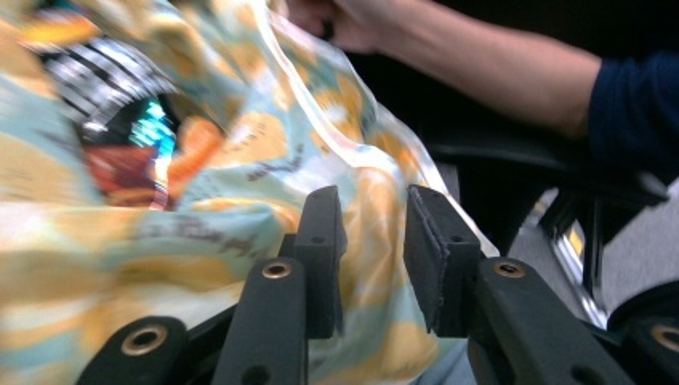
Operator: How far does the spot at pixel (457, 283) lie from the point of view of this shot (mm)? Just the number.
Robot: 77
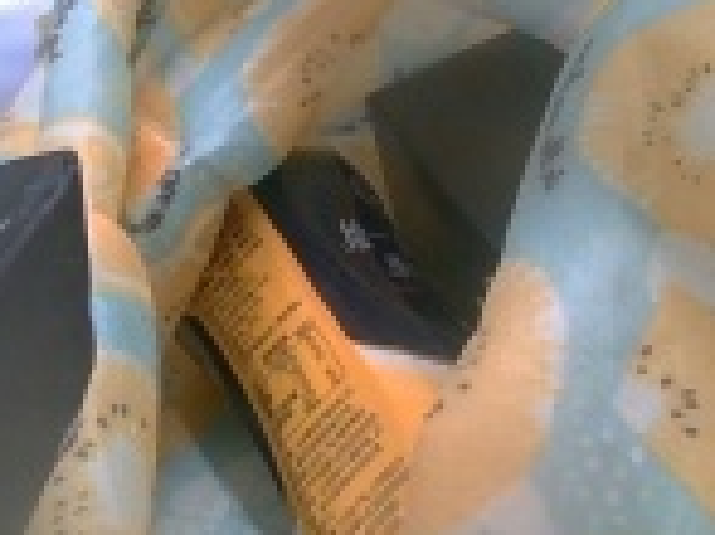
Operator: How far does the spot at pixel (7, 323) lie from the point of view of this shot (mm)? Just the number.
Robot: 80
